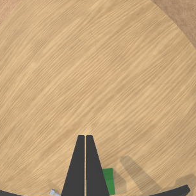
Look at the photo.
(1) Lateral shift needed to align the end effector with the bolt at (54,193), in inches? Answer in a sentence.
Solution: The left-right offset of the bolt at (54,193) with respect to the end effector is 2.2in to the left.
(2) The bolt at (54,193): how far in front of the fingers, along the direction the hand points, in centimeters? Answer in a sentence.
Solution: Along where the gripper points, the separation between its tips and the bolt at (54,193) is 2.4cm.
